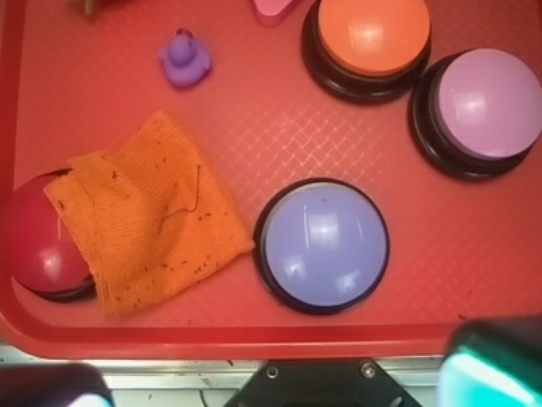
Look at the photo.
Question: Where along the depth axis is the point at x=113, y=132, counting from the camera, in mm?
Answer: 305

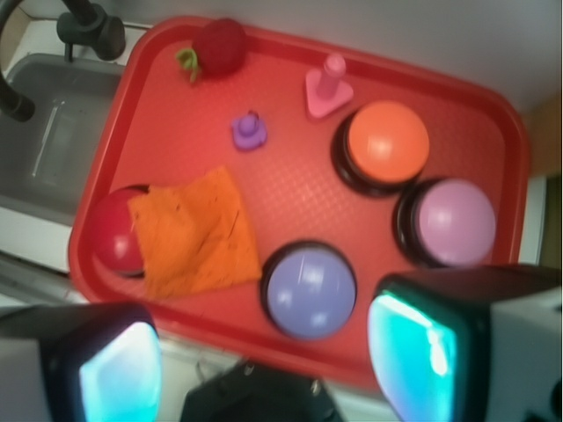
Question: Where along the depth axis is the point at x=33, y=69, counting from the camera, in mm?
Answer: 301

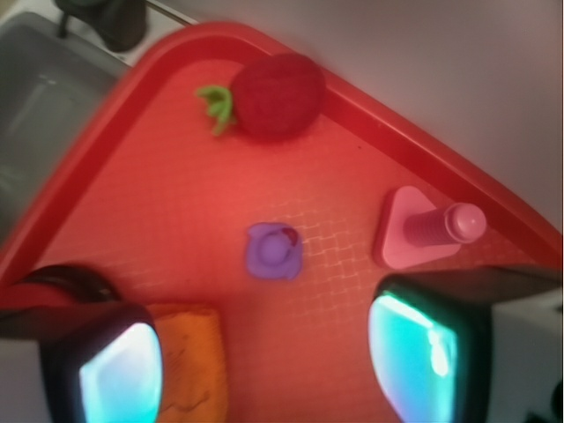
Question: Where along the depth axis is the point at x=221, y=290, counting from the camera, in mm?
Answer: 171

